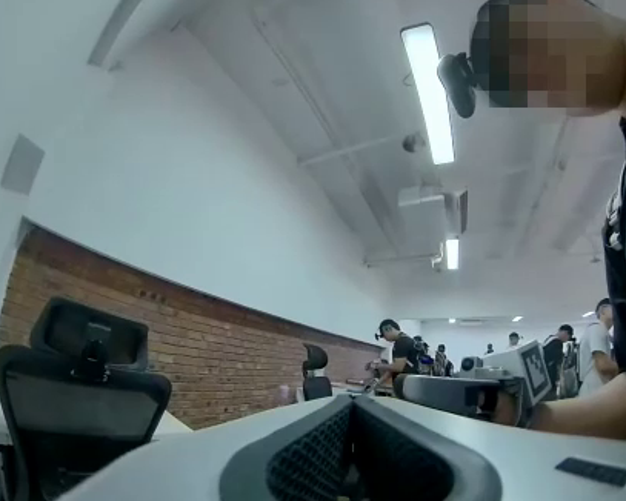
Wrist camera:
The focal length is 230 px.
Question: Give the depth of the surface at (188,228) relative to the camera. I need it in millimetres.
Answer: Depth: 1463 millimetres.

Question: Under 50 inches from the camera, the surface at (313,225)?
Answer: No

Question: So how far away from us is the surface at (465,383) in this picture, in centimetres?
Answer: 16.4 centimetres or so.

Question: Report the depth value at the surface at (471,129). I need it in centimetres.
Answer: 203.1 centimetres from the camera.

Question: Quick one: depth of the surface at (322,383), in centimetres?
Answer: About 139.4 centimetres.

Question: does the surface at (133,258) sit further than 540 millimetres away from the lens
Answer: Yes

